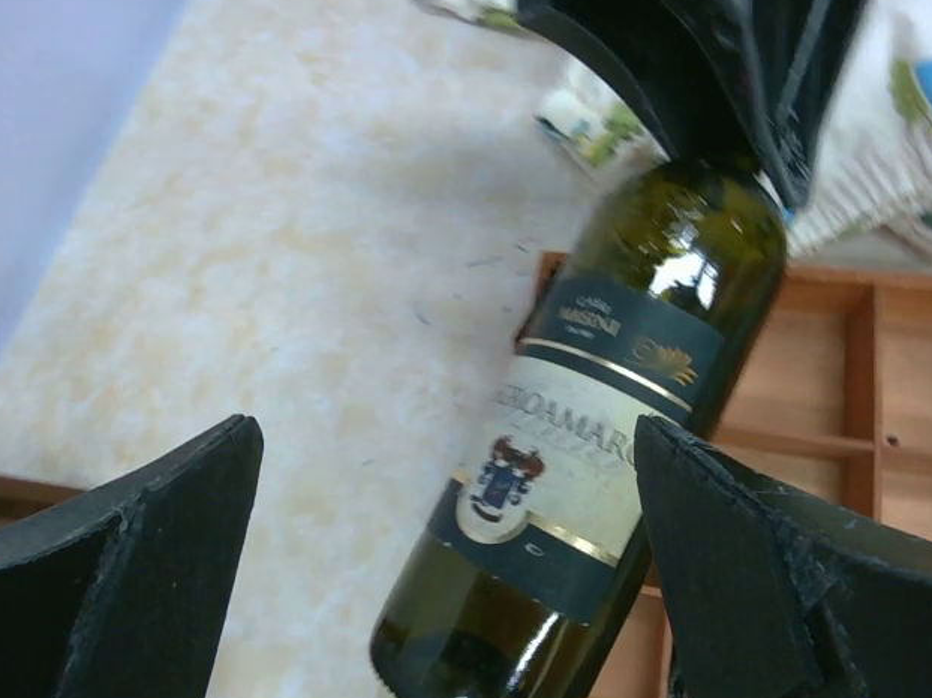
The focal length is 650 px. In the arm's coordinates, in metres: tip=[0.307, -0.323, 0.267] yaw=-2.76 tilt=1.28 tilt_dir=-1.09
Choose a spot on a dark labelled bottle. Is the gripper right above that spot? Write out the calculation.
Dark labelled bottle: at (529, 562)
Going straight down, the gripper lands at: (499, 477)
Gap right in the image: about 0.008 m
Gap up in the image: about -0.025 m
Image right, in the arm's axes = (cos(yaw), sin(yaw)) = (cos(-2.76), sin(-2.76)) = (-0.928, -0.372)
Image up, in the arm's axes = (-sin(yaw), cos(yaw)) = (0.372, -0.928)
Move = gap right * image right + gap up * image up = 0.008 * (-0.928, -0.372) + (-0.025) * (0.372, -0.928) = (-0.017, 0.020) m
Goal = tip + move = (0.307, -0.323) + (-0.017, 0.020) = (0.290, -0.303) m
Length of the move = sqrt((-0.017)^2 + 0.020^2) = 0.026 m
Lined up (within 0.02 m)? 0.026 >= 0.02, so no
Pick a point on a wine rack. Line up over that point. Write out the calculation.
Wine rack: at (899, 408)
Going straight down, the gripper lands at: (499, 477)
Gap right in the image: about 0.174 m
Gap up in the image: about 0.063 m
Image right, in the arm's axes = (cos(yaw), sin(yaw)) = (cos(-2.76), sin(-2.76)) = (-0.928, -0.372)
Image up, in the arm's axes = (-sin(yaw), cos(yaw)) = (0.372, -0.928)
Move = gap right * image right + gap up * image up = 0.174 * (-0.928, -0.372) + 0.063 * (0.372, -0.928) = (-0.138, -0.123) m
Goal = tip + move = (0.307, -0.323) + (-0.138, -0.123) = (0.169, -0.446) m
Length of the move = sqrt((-0.138)^2 + (-0.123)^2) = 0.185 m
Lined up already (within 0.02 m)? 0.185 >= 0.02, so no
